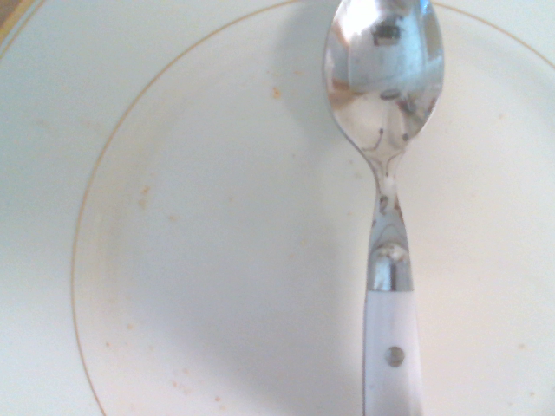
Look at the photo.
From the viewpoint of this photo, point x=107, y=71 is 16.7 centimeters away.
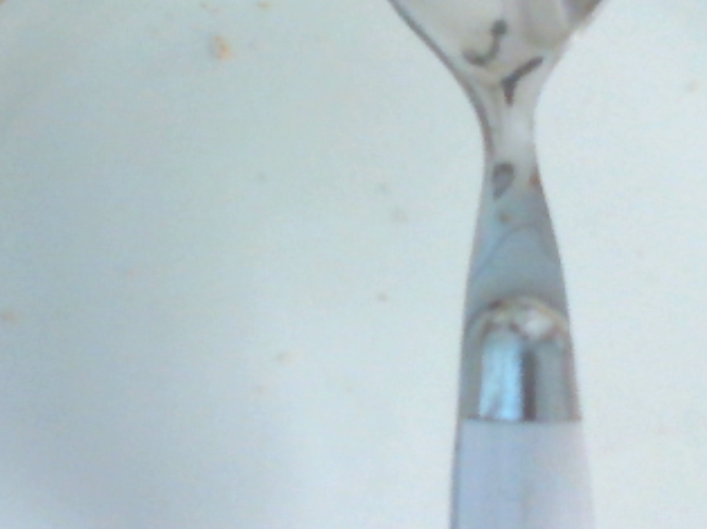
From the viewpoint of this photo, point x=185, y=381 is 20.3 centimeters away.
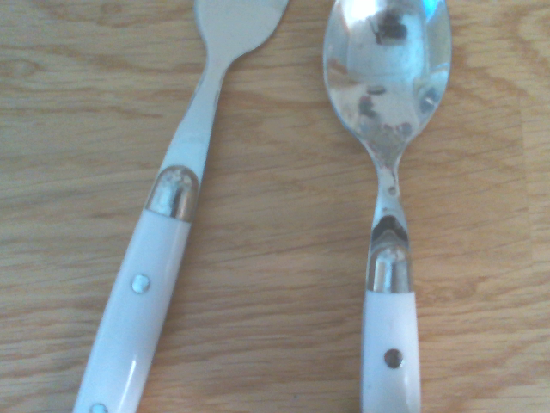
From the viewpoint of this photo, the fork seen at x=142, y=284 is 13.7 centimeters away.
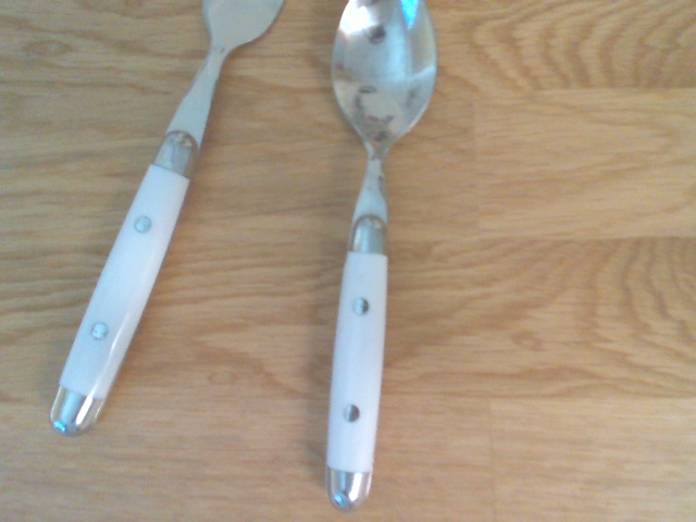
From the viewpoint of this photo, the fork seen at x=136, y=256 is 20.5 centimeters away.
